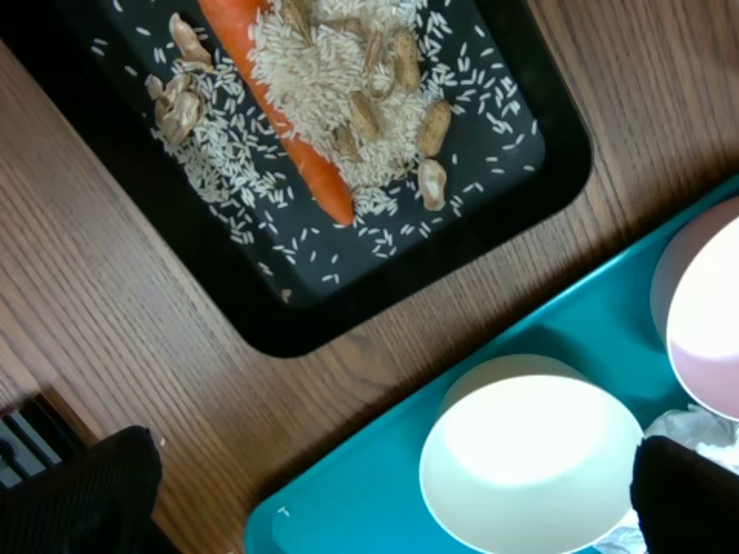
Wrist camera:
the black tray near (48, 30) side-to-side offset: 16.1 centimeters left
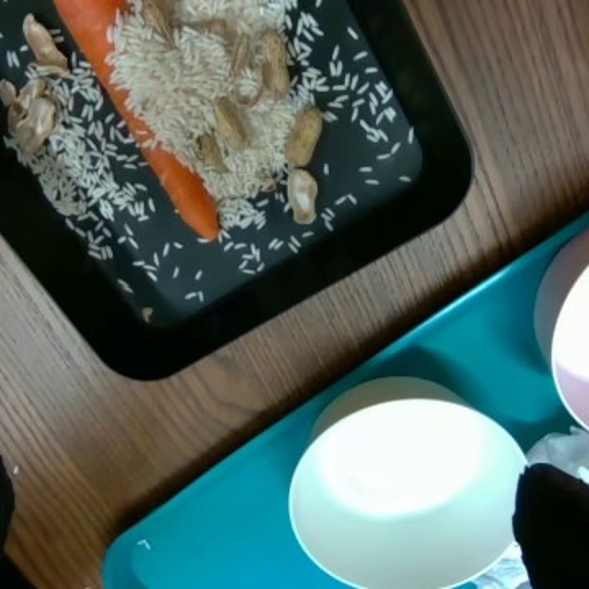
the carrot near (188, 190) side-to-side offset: 3.4 centimeters left
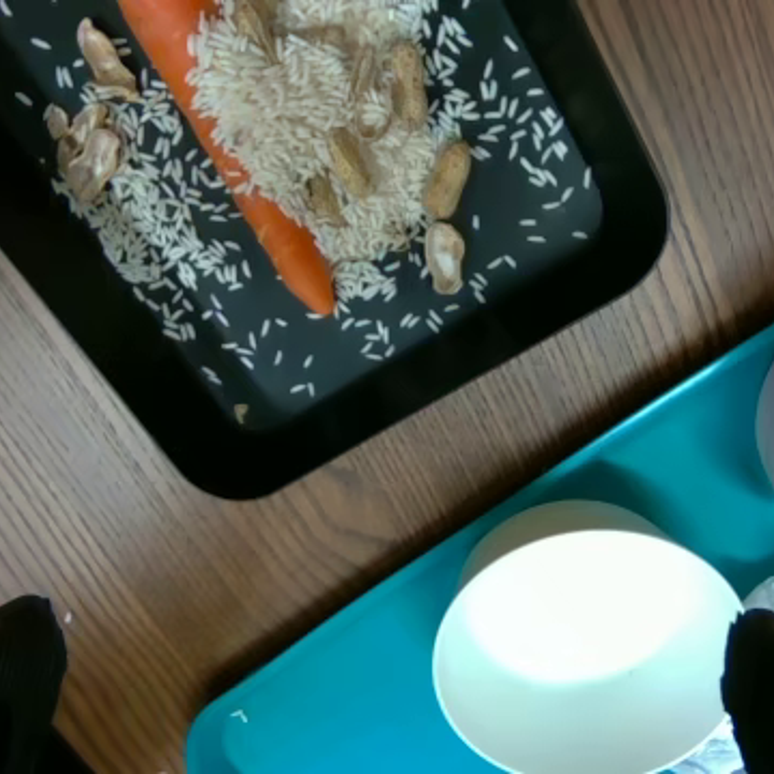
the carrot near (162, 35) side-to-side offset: 7.0 centimeters left
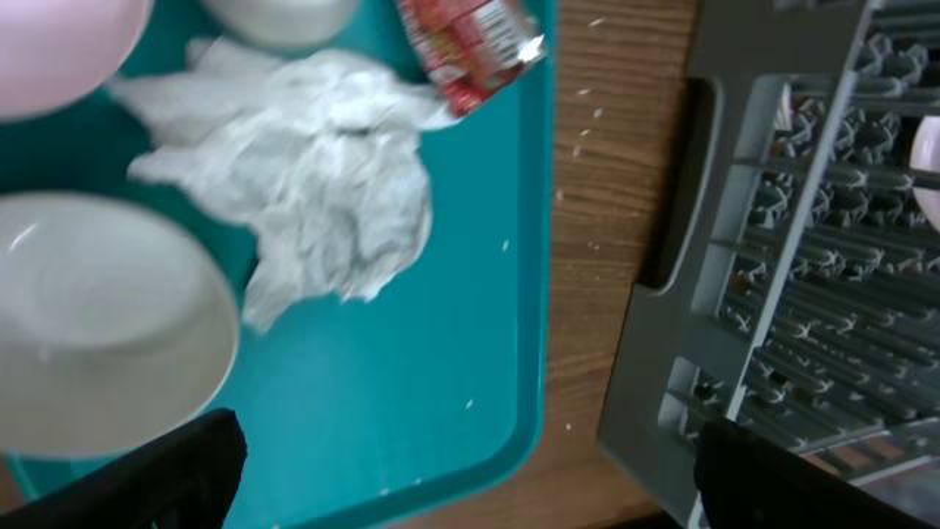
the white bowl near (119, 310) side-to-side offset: 17.4 centimeters left
